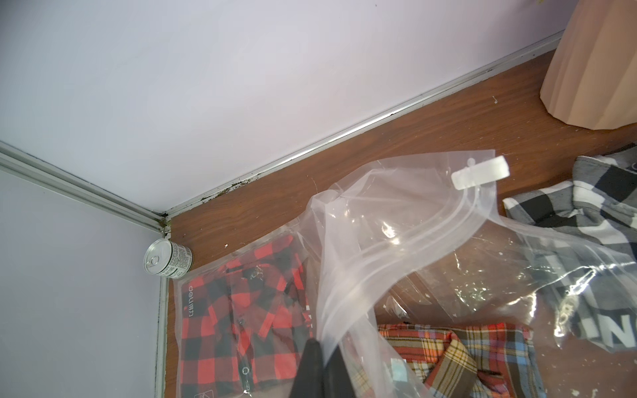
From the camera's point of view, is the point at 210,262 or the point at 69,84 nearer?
the point at 69,84

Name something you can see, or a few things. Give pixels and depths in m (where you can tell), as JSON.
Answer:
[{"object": "orange-and-blue plaid shirt", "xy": [465, 359], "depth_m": 0.298}, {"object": "white slider", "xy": [481, 176]}, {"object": "red-and-black shirt", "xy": [241, 310], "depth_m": 0.436}]

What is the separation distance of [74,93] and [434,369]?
64.8 cm

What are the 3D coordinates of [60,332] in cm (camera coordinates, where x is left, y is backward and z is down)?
(43.7, -37.4, 18.8)

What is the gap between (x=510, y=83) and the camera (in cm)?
46.0

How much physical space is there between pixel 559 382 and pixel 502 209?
0.230 meters

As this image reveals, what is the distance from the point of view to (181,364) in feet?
1.408

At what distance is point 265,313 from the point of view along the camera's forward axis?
1.380 ft

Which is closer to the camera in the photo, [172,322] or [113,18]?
[113,18]

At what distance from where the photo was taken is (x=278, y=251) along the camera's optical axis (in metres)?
0.463

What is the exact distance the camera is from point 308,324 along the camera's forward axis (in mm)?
394

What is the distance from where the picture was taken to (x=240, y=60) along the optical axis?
0.361 metres

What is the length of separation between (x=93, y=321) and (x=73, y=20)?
45.7cm

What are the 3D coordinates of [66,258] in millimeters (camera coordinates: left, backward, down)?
(471, -415, 78)

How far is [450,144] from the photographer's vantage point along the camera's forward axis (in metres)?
0.446

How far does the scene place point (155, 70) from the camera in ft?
1.125

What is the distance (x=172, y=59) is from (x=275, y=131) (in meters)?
0.206

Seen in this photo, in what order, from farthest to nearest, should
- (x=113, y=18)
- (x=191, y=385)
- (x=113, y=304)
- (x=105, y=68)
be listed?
(x=113, y=304) → (x=191, y=385) → (x=105, y=68) → (x=113, y=18)
